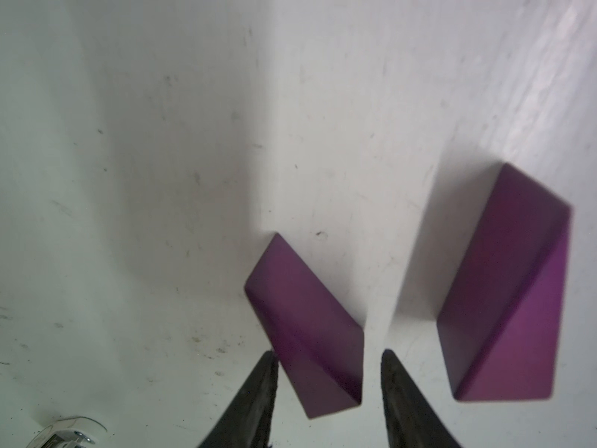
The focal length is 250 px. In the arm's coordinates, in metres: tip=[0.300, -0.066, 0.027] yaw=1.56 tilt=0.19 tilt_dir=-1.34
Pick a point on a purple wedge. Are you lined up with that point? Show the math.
Purple wedge: at (309, 330)
Where the gripper would land: (330, 362)
Error right in the picture ≈ -0.006 m
Error up in the picture ≈ 0.020 m
Picture right, in the arm's axes = (cos(yaw), sin(yaw)) = (cos(1.56), sin(1.56)) = (0.011, 1.000)
Picture up, in the arm's axes = (-sin(yaw), cos(yaw)) = (-1.000, 0.011)
Move = error right × picture right + error up × picture up = -0.006 × (0.011, 1.000) + 0.020 × (-1.000, 0.011) = (-0.020, -0.006) m
Goal = tip + move = (0.300, -0.066) + (-0.020, -0.006) = (0.280, -0.072) m
Length of the move = √((-0.020)² + (-0.006)²) = 0.021 m
Lined up (within 0.02 m)? 0.021 ≥ 0.02, so no
